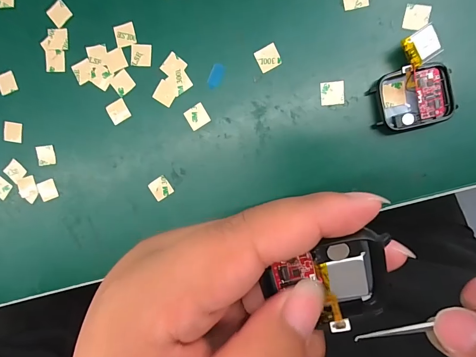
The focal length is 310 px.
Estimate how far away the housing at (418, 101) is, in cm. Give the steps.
Opposite edges: (372, 126), (458, 105)
True span ~ 5.7 cm
Span in the image = sqrt((458 - 372)**2 + (126 - 105)**2) = 89 px
Depth = focal length * true span / span in the image = 310 * 5.7 / 89 = 19.9 cm
